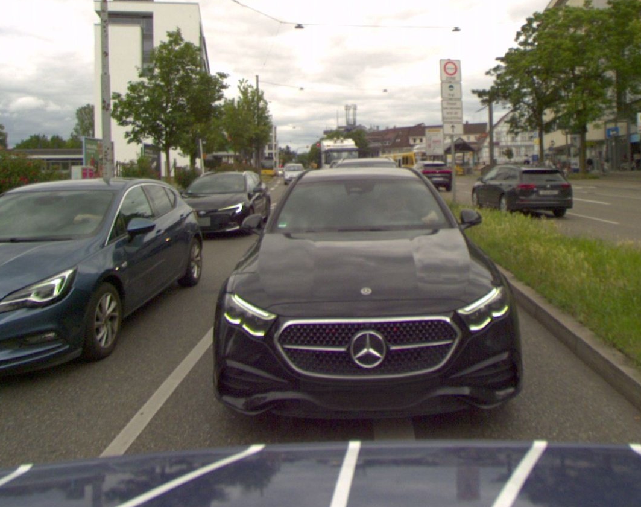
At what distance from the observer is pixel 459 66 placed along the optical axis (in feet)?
44.7

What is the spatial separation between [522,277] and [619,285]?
4.60 ft

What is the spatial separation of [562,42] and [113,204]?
3552 centimetres

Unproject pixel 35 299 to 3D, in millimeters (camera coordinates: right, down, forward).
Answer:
(-1993, 286, 4133)

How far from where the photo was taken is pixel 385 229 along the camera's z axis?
534 centimetres

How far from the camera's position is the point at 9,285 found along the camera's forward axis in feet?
13.9

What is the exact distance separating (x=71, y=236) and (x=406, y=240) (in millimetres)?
3138

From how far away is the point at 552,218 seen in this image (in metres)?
15.4

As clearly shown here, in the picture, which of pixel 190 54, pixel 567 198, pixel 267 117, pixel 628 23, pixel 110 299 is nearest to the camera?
pixel 110 299

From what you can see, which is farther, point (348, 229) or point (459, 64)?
point (459, 64)

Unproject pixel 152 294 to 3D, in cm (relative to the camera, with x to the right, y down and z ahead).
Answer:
(-171, 38, 596)

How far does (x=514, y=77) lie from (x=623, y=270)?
1534 inches

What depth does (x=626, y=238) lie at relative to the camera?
11.6 meters

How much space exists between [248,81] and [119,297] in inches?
2073

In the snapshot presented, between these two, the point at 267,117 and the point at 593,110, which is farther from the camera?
the point at 267,117

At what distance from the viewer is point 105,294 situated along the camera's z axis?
15.6 feet

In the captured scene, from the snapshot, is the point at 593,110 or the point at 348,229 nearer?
the point at 348,229

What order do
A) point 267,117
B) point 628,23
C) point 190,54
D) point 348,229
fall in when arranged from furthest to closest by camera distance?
point 267,117
point 628,23
point 190,54
point 348,229

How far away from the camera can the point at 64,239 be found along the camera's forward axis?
5.30 metres

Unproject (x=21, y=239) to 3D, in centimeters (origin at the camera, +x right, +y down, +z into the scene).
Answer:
(-315, -19, 611)

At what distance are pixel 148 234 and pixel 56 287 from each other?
176 cm

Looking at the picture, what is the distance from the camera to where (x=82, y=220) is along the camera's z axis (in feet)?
23.5

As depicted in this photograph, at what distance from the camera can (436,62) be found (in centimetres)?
1346
